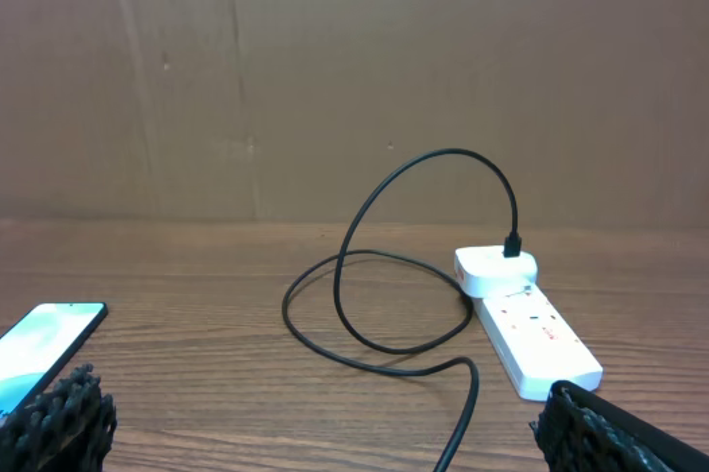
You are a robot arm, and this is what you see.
### In the left-right direction, how far is the phone from the fingers? Round it.
Left 27 cm

### Tool tip moves 15 cm along its heading. Still short of the phone afterwards?
Yes

